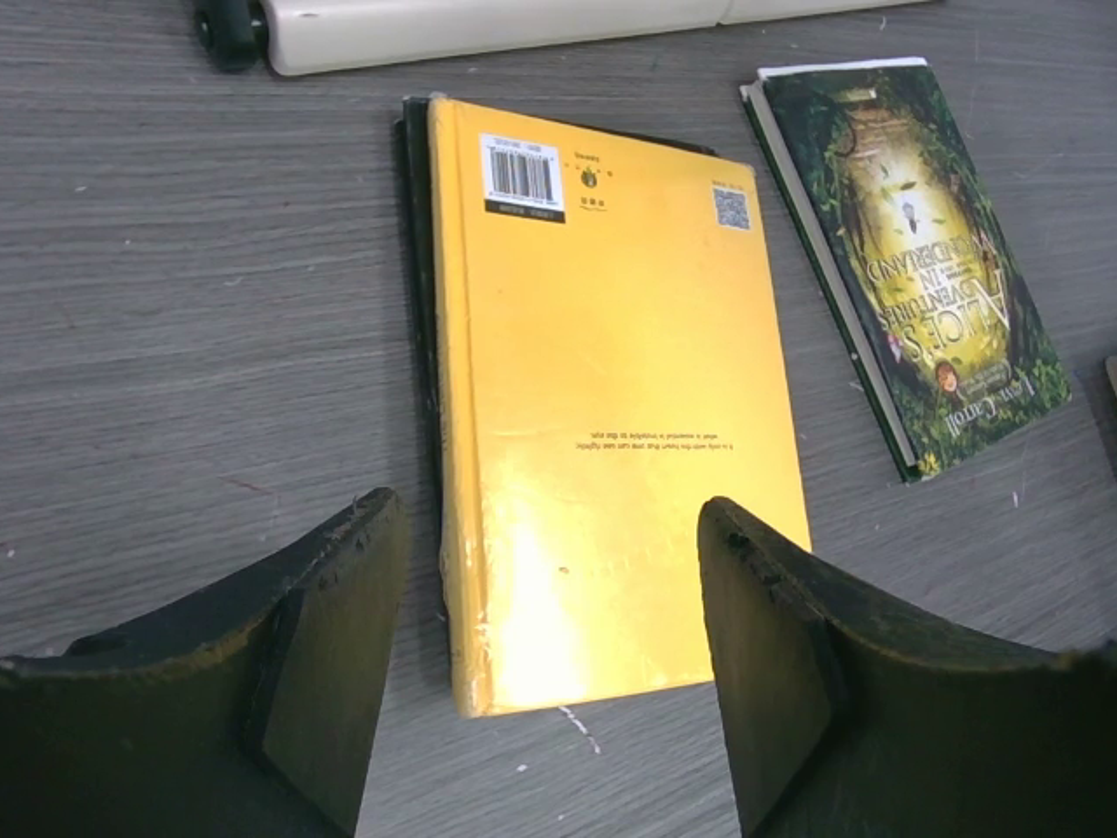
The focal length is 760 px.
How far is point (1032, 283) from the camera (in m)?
0.47
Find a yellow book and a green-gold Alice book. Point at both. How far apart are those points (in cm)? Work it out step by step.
Yellow book: at (615, 411), depth ≈ 27.3 cm
Green-gold Alice book: at (955, 358), depth ≈ 39.5 cm
Offset in the image plane ≈ 19.1 cm
Depth offset = 39.5 - 27.3 = 12.2 cm
Total distance = √(offset in the image plane² + depth offset²) = √(19.1² + 12.2²) = 22.7 cm
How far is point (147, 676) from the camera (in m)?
0.06
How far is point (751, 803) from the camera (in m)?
0.11
